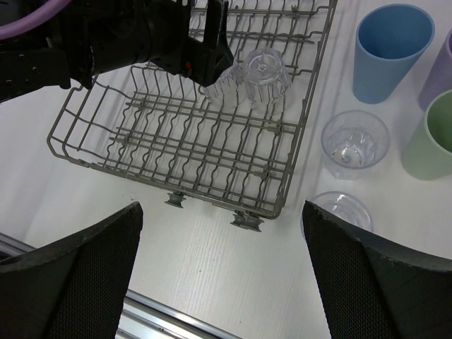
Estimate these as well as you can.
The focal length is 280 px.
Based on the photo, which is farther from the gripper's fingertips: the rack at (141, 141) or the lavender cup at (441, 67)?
rack
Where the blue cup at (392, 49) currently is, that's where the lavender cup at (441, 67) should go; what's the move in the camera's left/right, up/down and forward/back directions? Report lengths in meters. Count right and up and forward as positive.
-0.024, +0.049, +0.060
